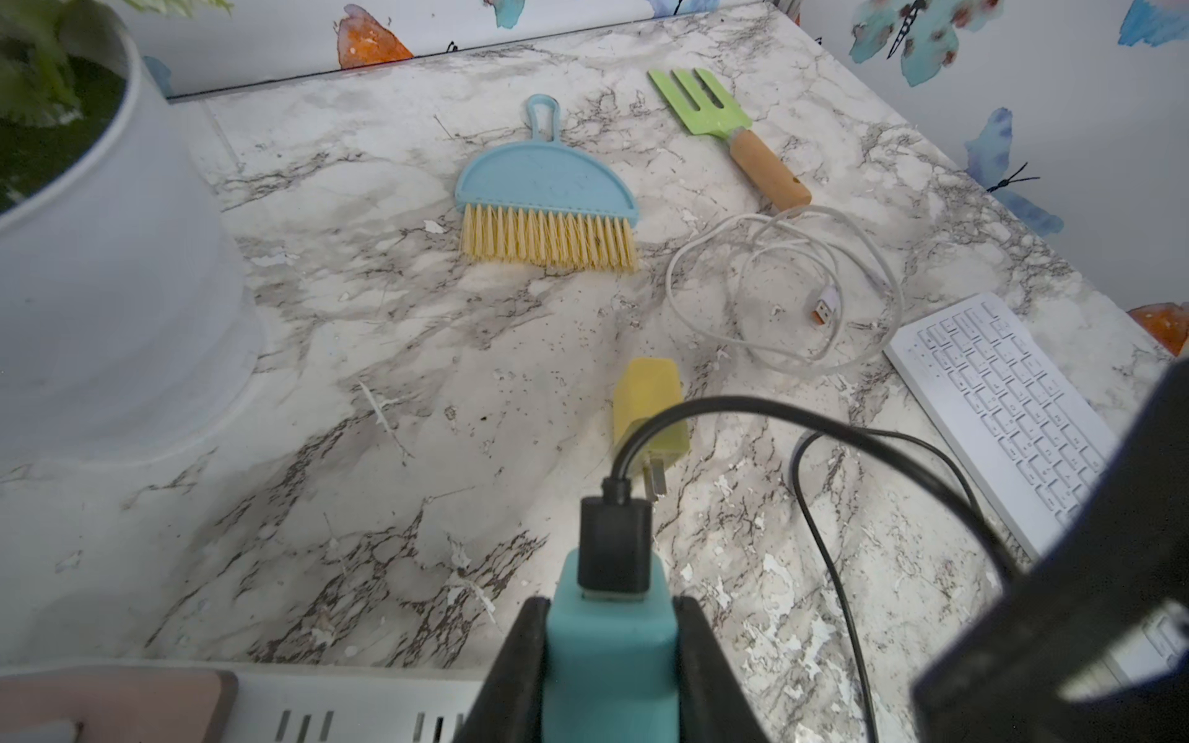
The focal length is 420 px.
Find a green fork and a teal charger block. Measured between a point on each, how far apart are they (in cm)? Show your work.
Green fork: pixel (720, 119), depth: about 37.3 cm
Teal charger block: pixel (609, 695), depth: about 6.6 cm
Offset in the image plane: about 28.4 cm
Depth offset = 37.3 - 6.6 = 30.7 cm
Straight-line distance = sqrt(offset in the image plane^2 + depth offset^2) = sqrt(28.4^2 + 30.7^2) = 41.8 cm
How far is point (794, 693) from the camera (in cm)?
19.4
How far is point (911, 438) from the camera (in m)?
0.27
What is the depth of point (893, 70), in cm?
51.5
